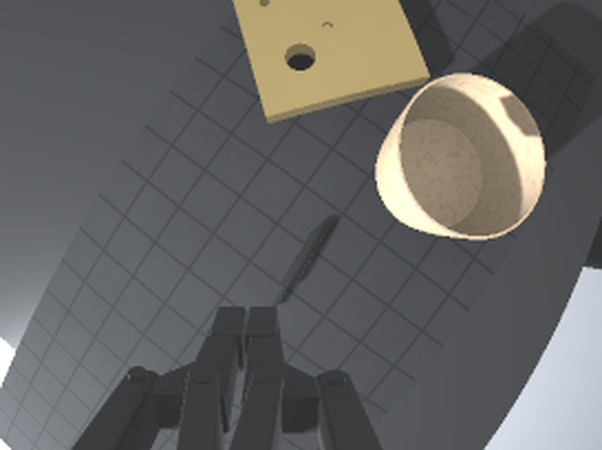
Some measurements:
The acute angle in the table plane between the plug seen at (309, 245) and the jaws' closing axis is 59 degrees.
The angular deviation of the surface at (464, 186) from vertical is 90 degrees.
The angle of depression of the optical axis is 88 degrees.
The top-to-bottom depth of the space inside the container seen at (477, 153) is 7.1 centimetres.
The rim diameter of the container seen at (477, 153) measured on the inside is 7.6 centimetres.
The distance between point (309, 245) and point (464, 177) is 10.9 centimetres.
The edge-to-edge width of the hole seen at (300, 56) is 2.0 centimetres.
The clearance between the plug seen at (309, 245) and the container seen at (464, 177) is 4.1 centimetres.
